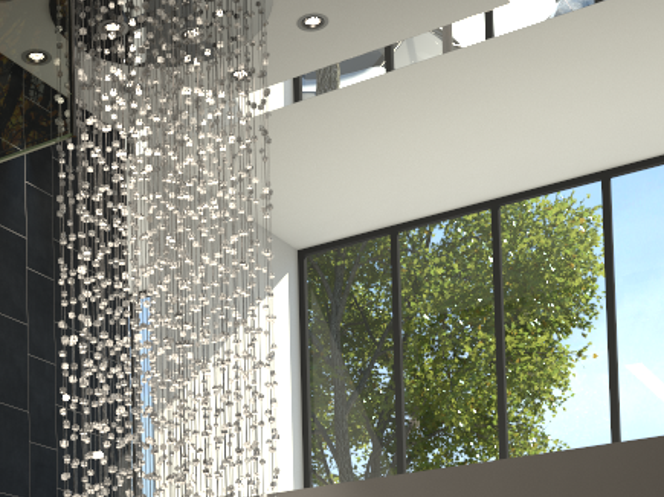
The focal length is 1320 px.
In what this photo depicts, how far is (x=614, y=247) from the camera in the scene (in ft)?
35.7

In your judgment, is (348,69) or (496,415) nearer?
(348,69)

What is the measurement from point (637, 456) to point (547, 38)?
9.16ft

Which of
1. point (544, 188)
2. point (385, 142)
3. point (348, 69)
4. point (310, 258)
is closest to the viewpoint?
point (348, 69)

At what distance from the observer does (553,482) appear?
807cm

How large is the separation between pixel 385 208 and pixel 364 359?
120 centimetres

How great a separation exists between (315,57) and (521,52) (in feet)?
4.28

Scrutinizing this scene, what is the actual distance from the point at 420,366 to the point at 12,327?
4.07 m

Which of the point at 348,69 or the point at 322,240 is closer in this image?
the point at 348,69

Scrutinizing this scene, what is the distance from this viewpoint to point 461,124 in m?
10.2

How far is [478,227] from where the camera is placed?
11471 millimetres

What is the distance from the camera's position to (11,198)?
8610mm

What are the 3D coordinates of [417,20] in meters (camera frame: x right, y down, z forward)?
(0.48, -1.29, 8.95)

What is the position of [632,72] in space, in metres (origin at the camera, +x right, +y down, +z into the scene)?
(1.93, -1.04, 9.76)

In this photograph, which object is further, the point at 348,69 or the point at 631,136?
the point at 631,136

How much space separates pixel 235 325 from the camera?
7573 millimetres

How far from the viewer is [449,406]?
11076mm

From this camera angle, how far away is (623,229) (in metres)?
10.9

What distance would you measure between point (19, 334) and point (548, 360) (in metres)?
4.41

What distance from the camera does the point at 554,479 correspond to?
807 cm

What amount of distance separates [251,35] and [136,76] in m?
0.84

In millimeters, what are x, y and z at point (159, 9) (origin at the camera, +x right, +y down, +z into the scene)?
(-967, -1253, 7986)

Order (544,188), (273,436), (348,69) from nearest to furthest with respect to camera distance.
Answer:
(273,436)
(348,69)
(544,188)
